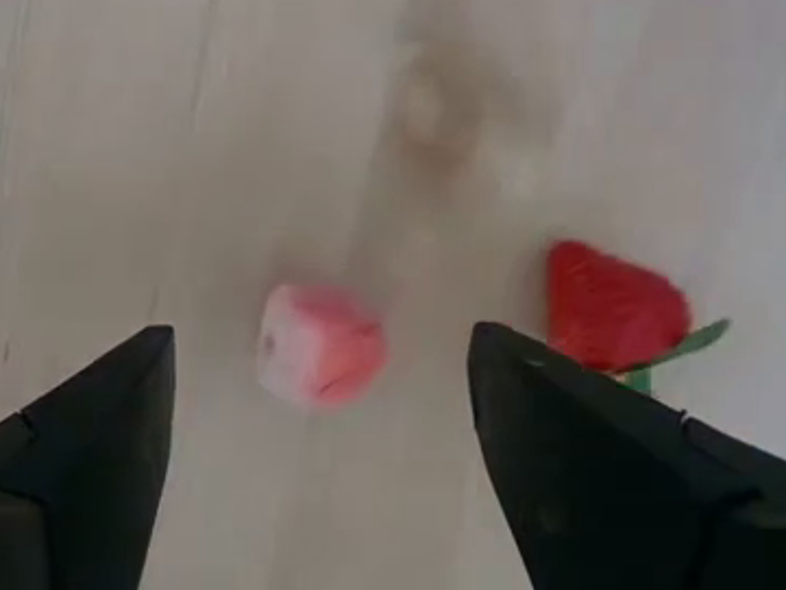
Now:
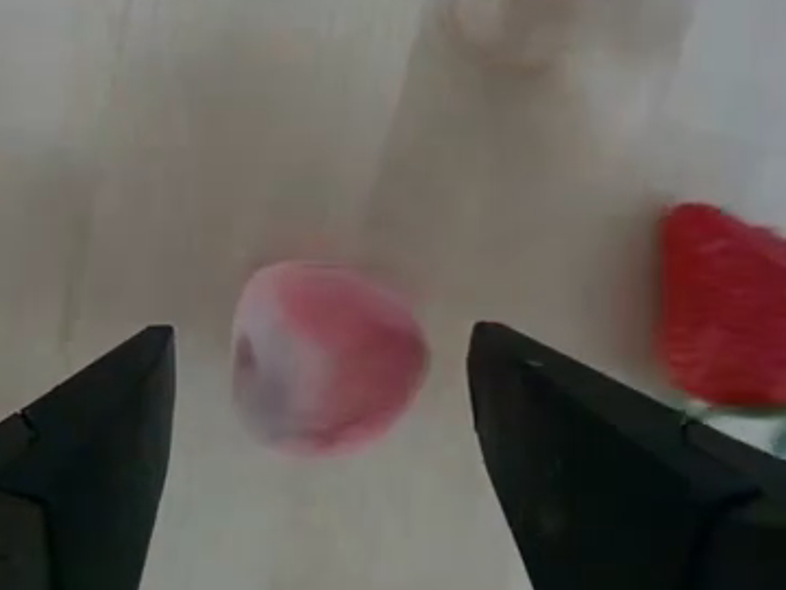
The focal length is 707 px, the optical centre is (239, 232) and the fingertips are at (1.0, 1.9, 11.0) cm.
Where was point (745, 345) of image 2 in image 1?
[598, 331]
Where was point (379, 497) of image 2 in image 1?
[362, 439]
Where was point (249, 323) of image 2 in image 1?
[272, 325]
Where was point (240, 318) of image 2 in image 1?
[266, 321]
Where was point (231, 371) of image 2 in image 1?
[260, 356]
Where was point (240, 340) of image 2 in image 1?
[266, 337]
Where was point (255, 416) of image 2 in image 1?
[274, 384]
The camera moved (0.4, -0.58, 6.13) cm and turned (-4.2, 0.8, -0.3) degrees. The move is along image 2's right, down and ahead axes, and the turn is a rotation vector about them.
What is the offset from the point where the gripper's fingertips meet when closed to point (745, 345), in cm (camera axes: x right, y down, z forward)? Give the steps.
Same point in image 1: (598, 331)
Lens distortion: small
With the camera's turn undone = (598, 331) rotated by (4.2, -0.8, 0.3) degrees = (583, 280)
Shift in x = 583 − 745 = -162 px
Pixels from centre = 583 − 239 = 344 px
Depth = (focal length × move right − pixels from centre × move ahead) ÷ shift = (707 × 0.4 − 344 × 6.13) ÷ (-162) = (282.8 − 2108.72) ÷ (-162) = -1825.92 ÷ (-162) = 11.3 cm
Right of the camera = (x − centre x) × depth ÷ focal length = (745 − 239) × 11.3 ÷ 707 = 8.1 cm
Down from the camera = (y − centre y) × depth ÷ focal length = (345 − 232) × 11.3 ÷ 707 = 1.8 cm
From the fingertips = (right, down, depth) − fingertips = (8.1, 1.8, 11.3) − (1.0, 1.9, 11.0) = (7.1, -0.1, 0.3) cm
Between the fingers? no
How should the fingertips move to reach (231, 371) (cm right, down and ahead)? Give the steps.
Same point in image 1: (260, 356)
Lens distortion: small
With the camera's turn undone = (260, 356) rotated by (4.2, -0.8, 0.3) degrees = (249, 303)
Shift in y = 303 − 371 = -68 px
Pixels from centre = 303 − 232 = 71 px
Depth = (focal length × move down − pixels from centre × move ahead) ÷ shift = (707 × (-0.58) − 71 × 6.13) ÷ (-68) = (-410.06 − 435.23) ÷ (-68) = -845.29 ÷ (-68) = 12.4 cm
Right of the camera = (x − centre x) × depth ÷ focal length = (231 − 239) × 12.4 ÷ 707 = -0.1 cm
Down from the camera = (y − centre y) × depth ÷ focal length = (371 − 232) × 12.4 ÷ 707 = 2.4 cm
From the fingertips = (right, down, depth) − fingertips = (-0.1, 2.4, 12.4) − (1.0, 1.9, 11.0) = (-1.1, 0.5, 1.4) cm
Between the fingers? maybe
